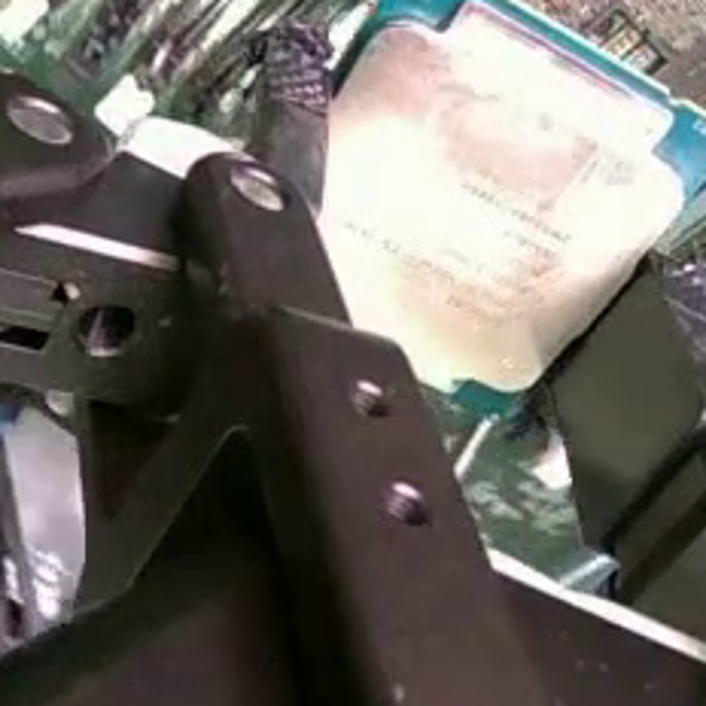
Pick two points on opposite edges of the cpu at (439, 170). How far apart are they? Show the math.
True size ≈ 4.2 cm
Edge pixels: (331, 106), (623, 280)
Apparent size = √((623 - 331)² + (280 - 106)²) = 340 px
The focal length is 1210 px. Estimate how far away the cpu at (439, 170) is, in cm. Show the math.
Depth = focal length × true size / apparent size = 1210 × 4.2 / 340 = 14.9 cm
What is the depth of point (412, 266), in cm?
14.9
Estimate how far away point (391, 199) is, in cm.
14.3
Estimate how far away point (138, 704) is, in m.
0.064
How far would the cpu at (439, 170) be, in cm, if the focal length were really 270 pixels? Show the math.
Depth = focal length × true size / apparent size = 270 × 4.2 / 340 = 3.3 cm
